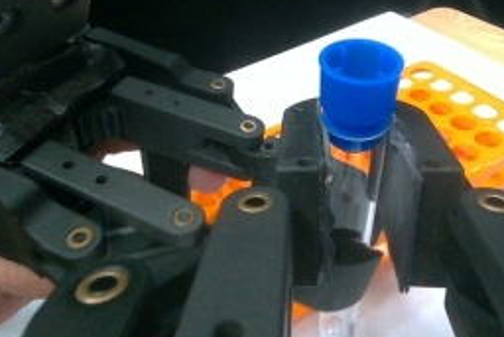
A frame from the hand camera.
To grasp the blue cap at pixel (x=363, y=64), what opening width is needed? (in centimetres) Probably around 1.2 centimetres.
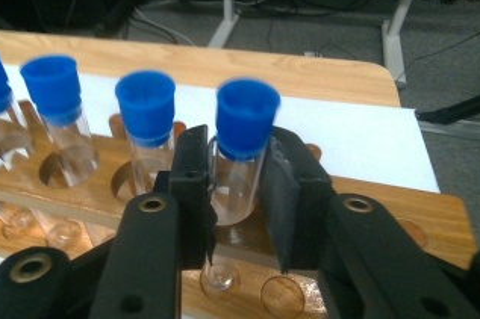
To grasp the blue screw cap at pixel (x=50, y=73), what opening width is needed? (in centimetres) Probably around 1.5 centimetres.
